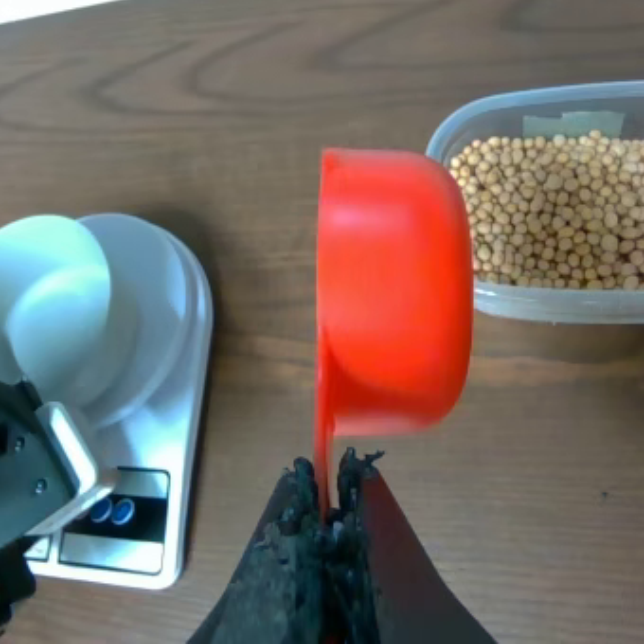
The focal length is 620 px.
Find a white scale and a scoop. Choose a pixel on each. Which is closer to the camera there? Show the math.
White scale: pixel (118, 548), depth ≈ 33.8 cm
Scoop: pixel (396, 277), depth ≈ 9.6 cm
Comparison: 9.6 < 33.8
Answer: scoop
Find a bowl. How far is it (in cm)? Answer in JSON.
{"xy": [631, 110], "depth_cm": 30.1}
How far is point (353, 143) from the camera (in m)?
0.416
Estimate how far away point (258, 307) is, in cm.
38.8
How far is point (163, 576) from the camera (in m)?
0.328
